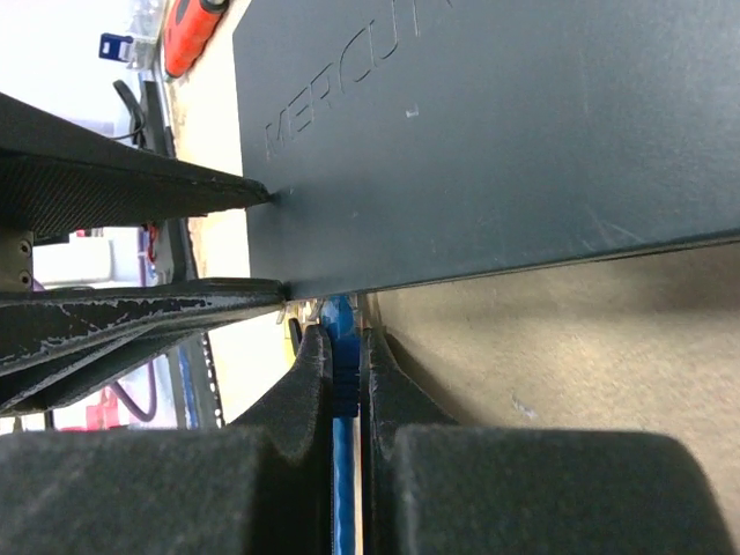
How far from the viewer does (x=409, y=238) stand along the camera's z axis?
0.309 feet

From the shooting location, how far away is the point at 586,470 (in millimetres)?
33

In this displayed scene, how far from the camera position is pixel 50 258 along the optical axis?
73.8cm

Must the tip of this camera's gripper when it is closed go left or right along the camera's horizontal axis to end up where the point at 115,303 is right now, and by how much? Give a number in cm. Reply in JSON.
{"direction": "left", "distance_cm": 5.1}

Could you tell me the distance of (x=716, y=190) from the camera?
0.165ft

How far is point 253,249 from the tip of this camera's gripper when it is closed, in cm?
5.1

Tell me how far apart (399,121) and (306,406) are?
5.4 cm

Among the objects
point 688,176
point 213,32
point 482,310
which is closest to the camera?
point 688,176

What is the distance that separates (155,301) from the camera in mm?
116

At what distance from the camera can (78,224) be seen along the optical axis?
0.470ft

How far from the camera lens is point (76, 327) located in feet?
0.34

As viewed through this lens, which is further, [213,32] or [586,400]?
[213,32]

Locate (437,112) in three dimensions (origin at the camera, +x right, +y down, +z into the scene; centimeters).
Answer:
(1.1, -2.7, 8.4)

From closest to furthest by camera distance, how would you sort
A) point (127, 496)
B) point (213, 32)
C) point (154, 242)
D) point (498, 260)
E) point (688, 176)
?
point (127, 496)
point (688, 176)
point (498, 260)
point (213, 32)
point (154, 242)

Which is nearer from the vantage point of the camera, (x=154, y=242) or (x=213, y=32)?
(x=213, y=32)

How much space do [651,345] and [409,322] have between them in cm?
6.6

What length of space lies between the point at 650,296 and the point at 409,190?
4.4 centimetres

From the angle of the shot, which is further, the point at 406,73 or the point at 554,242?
the point at 406,73

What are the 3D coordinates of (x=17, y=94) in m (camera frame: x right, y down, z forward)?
(-0.446, -0.232, 0.617)

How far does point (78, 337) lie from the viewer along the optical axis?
0.10 meters

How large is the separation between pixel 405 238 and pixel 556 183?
0.04 metres

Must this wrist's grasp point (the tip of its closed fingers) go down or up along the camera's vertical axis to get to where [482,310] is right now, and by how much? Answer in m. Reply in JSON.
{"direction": "up", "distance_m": 0.021}

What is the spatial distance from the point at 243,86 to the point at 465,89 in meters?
0.10

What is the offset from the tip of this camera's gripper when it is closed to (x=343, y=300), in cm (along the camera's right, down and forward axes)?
(-0.1, -2.2, -0.8)

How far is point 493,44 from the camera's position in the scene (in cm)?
7.2

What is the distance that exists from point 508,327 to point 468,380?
0.02 meters

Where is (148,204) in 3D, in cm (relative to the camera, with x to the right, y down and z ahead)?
(-6.2, -2.0, 13.7)
